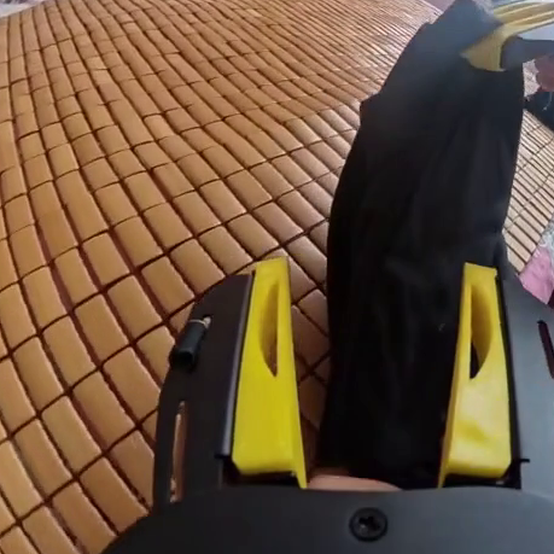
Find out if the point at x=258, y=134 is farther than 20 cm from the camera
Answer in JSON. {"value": true}
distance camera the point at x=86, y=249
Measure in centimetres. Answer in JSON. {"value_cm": 26.7}
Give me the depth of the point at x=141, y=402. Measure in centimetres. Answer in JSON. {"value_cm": 21.7}
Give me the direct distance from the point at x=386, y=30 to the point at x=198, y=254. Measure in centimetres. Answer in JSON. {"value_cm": 81.4}
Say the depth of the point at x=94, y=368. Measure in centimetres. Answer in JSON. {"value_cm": 22.3}
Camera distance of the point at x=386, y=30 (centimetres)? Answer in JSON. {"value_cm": 70.4}
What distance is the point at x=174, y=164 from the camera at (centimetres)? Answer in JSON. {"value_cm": 32.9}
